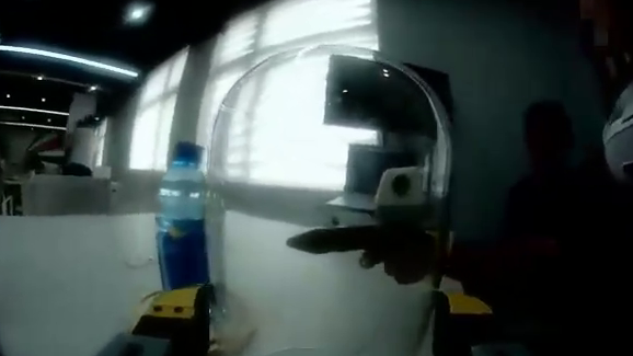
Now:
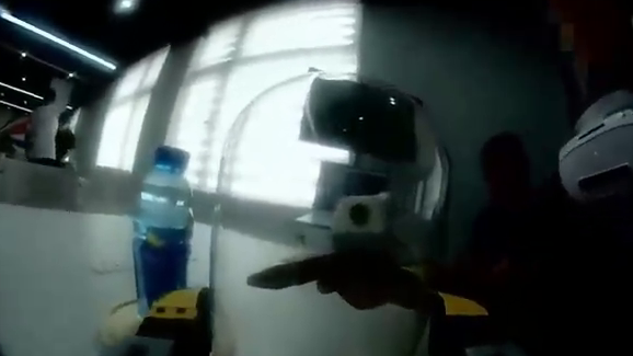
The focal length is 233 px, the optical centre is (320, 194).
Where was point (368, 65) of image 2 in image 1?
[388, 44]
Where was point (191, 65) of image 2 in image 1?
[212, 62]
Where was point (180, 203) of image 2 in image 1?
[194, 194]
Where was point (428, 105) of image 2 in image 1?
[454, 79]
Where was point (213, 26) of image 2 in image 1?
[228, 22]
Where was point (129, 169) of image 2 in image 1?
[163, 168]
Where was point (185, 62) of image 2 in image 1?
[207, 60]
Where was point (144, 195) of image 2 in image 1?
[162, 191]
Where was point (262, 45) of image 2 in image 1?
[281, 34]
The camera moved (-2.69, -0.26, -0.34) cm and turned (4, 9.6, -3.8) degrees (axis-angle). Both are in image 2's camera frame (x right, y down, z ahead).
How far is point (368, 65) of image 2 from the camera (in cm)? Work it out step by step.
In image 1: (388, 44)
Lens distortion: too large to triangulate
Depth ≈ 138.5 cm
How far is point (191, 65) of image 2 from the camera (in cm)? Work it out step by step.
In image 1: (212, 62)
Lens distortion: too large to triangulate
Depth ≈ 195.1 cm
